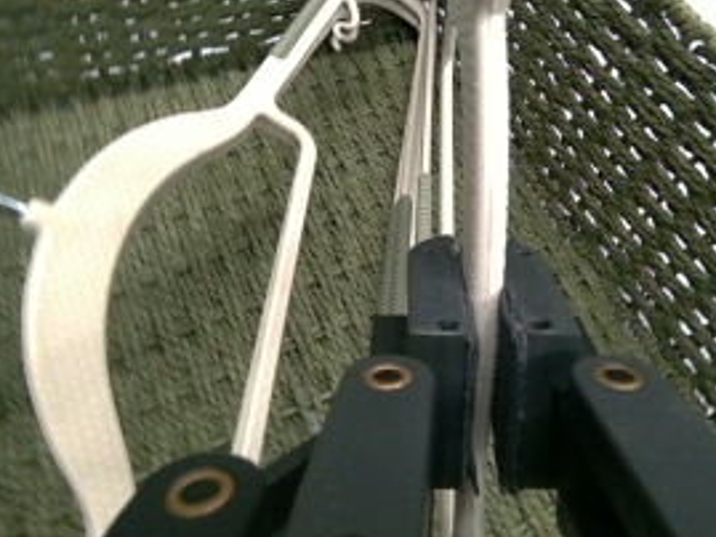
Q: Find the depth of point <150, 283>. Tell me briefly.
A: Roughly 23.7 centimetres.
Q: does point <501, 296> sit closer to the lens than point <365, 426> does
A: no
Q: What distance separates point <411, 333> from point <150, 283>? Tell me briefly.
A: Roughly 18.2 centimetres in a straight line.
